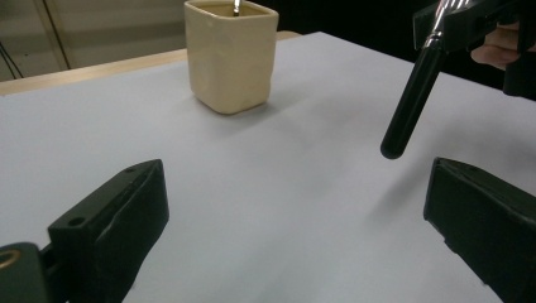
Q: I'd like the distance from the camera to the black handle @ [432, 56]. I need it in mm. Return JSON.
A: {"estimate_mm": 177}
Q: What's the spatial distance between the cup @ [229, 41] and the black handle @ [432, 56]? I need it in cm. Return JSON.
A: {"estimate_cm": 17.4}
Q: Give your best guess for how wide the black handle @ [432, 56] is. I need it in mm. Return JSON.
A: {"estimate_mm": 15}
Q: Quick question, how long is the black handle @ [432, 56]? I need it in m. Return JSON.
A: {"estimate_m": 0.078}
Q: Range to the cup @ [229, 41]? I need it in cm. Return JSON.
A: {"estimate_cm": 26.3}
